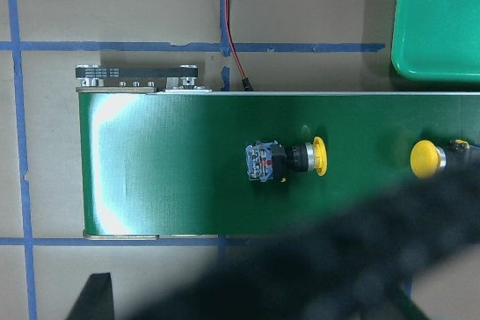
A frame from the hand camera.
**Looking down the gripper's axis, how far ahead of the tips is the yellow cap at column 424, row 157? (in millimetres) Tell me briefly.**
Still 257 millimeters.

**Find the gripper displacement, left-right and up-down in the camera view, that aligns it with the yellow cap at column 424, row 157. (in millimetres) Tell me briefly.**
It needs 212 millimeters right and 4 millimeters up.

